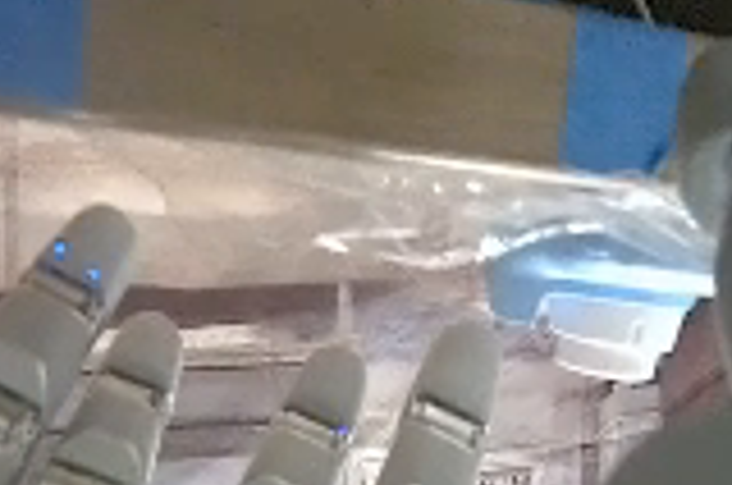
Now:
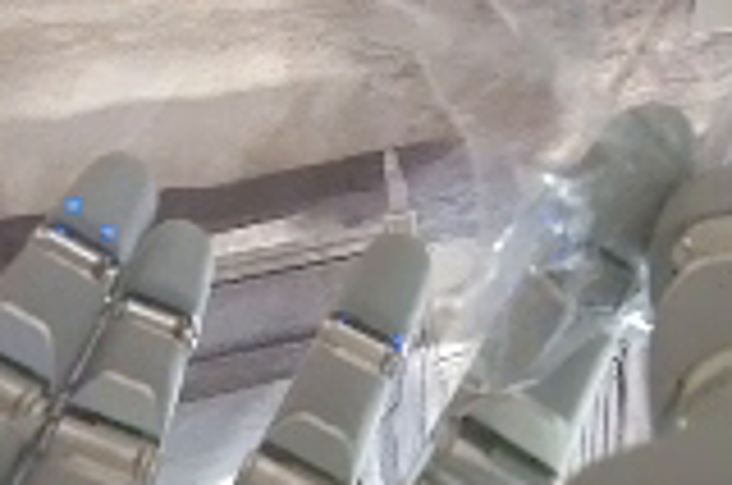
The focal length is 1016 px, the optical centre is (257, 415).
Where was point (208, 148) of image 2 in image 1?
[190, 259]
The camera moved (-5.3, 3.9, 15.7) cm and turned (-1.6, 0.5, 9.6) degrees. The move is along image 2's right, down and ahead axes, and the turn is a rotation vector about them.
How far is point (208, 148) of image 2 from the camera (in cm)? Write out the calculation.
Match in image 1: (190, 259)
Lens distortion: small, but non-square pixels can throw off triangulation
Depth by eye ≈ 74.3 cm
